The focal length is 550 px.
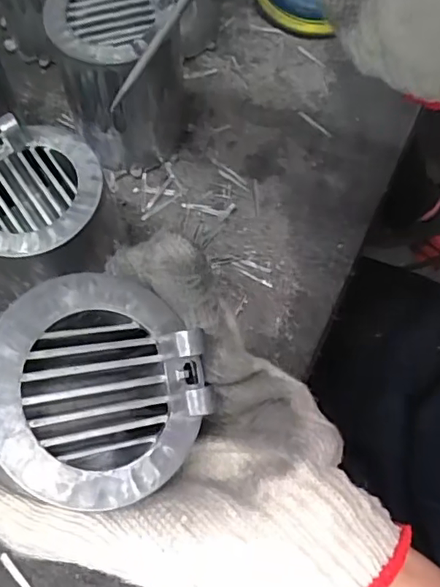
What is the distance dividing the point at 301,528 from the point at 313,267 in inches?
10.07

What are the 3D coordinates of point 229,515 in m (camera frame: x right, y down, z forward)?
(0.004, 0.082, 0.200)

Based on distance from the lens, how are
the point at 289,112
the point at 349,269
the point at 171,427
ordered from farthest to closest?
the point at 289,112 → the point at 349,269 → the point at 171,427

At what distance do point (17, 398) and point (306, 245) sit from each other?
0.29 m

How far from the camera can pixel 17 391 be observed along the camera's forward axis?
19.0 centimetres

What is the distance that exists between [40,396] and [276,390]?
3.71 inches

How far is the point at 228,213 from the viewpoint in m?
0.44

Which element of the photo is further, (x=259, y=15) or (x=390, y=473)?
(x=259, y=15)

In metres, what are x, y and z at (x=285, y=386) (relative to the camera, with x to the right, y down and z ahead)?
(0.028, 0.040, 0.234)

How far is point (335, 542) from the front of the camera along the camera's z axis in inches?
7.76

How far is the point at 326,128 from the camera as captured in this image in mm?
479

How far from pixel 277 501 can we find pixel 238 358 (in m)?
0.06

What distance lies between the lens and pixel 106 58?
357mm

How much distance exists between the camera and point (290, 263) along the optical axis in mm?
427

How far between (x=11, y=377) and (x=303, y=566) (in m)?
0.12

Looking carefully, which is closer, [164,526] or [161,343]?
[164,526]

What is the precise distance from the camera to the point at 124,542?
19.9 cm

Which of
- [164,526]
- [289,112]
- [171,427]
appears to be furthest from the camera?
[289,112]

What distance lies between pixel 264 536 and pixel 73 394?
0.09 meters

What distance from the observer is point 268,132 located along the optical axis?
47.9 centimetres

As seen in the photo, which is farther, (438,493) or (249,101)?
(249,101)

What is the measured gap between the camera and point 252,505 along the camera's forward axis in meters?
0.21

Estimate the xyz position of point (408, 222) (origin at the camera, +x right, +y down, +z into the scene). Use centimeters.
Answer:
(40.1, -14.9, 119.9)
